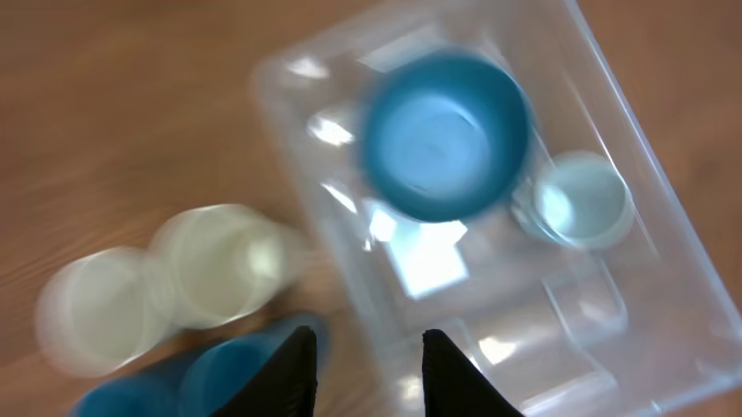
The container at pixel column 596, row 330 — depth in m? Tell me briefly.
0.420 m, roughly.
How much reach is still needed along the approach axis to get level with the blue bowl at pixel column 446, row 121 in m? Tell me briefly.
Something like 0.345 m.
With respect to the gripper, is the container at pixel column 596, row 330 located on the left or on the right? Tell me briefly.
The container at pixel column 596, row 330? right.
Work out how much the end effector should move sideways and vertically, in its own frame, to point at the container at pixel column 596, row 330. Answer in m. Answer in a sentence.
You'd move 0.252 m right and 0.235 m down.
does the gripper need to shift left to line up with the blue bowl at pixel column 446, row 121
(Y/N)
N
